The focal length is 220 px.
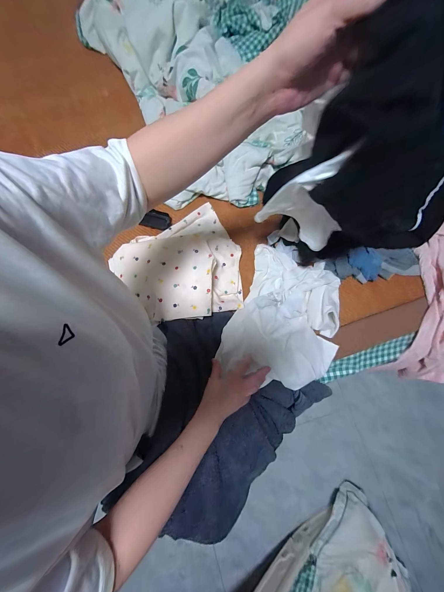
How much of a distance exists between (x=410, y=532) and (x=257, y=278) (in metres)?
1.24

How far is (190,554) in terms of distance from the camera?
3.125 ft

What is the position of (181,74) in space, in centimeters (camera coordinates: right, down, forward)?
(-11.8, -64.3, 63.5)

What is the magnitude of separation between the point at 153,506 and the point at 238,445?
215 mm

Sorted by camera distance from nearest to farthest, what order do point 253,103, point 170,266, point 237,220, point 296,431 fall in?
point 253,103
point 170,266
point 237,220
point 296,431

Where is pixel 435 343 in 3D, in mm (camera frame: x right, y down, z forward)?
(553, 122, 565)

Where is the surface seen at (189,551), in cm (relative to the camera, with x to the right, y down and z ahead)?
(-13.9, 111.0, 95.0)

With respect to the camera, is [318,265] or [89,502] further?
[318,265]

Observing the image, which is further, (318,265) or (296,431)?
(296,431)

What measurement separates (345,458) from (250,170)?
1243 millimetres

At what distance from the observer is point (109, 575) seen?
0.26 m

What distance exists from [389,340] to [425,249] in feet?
0.90

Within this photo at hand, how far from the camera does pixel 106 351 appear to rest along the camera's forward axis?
0.26m

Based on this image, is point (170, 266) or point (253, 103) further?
point (170, 266)

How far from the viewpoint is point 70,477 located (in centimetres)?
20.3

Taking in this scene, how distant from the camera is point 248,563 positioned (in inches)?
35.36

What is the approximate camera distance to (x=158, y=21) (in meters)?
0.64

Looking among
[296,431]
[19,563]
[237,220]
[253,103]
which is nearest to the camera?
[19,563]

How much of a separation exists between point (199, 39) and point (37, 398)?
930mm

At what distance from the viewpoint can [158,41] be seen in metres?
0.66

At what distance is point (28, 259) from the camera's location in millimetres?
210

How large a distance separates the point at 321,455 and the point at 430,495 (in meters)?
0.44

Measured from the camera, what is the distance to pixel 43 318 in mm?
208
